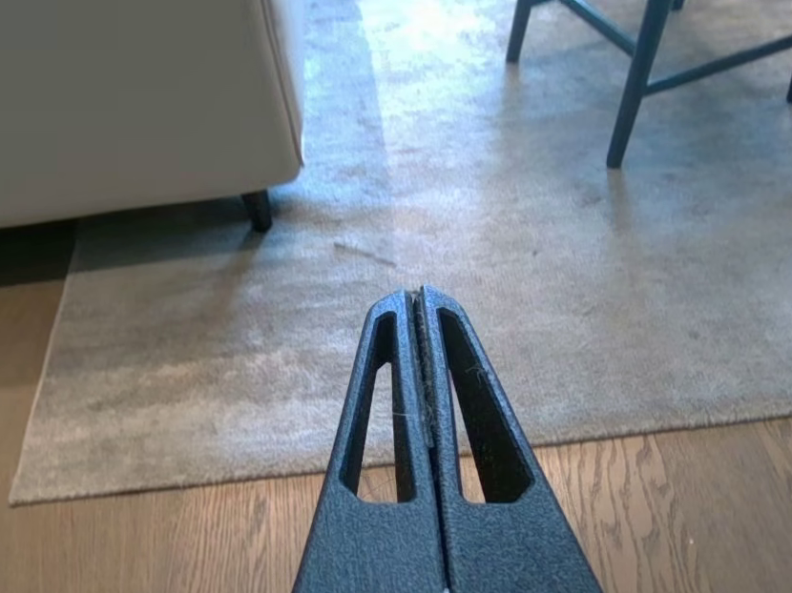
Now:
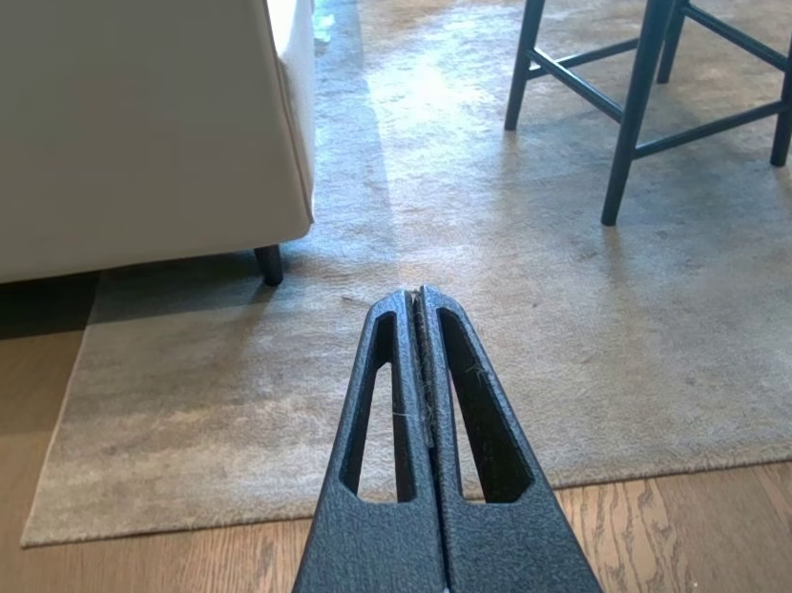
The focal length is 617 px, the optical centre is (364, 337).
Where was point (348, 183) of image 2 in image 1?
[340, 121]
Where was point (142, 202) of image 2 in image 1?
[119, 145]
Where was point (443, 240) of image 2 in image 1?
[440, 183]
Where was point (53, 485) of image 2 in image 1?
[40, 442]
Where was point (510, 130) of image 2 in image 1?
[512, 62]
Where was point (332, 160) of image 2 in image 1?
[323, 95]
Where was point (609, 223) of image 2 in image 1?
[614, 166]
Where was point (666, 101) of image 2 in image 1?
[679, 31]
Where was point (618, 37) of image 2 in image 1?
out of view
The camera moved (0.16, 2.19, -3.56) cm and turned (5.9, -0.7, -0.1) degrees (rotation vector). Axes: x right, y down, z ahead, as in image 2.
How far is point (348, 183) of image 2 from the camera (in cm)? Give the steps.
Match in image 1: (340, 121)
Lens distortion: small
Corrected for the turn = (340, 121) rotated by (-5.9, 0.7, 0.1) degrees = (348, 190)
Disparity in y = 190 - 183 = 7 px, too small to triangulate
Depth: about 127.9 cm
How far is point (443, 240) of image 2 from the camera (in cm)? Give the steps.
Match in image 1: (440, 183)
Lens distortion: small
Corrected for the turn = (440, 183) rotated by (-5.9, 0.7, 0.1) degrees = (446, 249)
Disparity in y = 249 - 240 = 9 px, too small to triangulate
Depth: about 113.4 cm
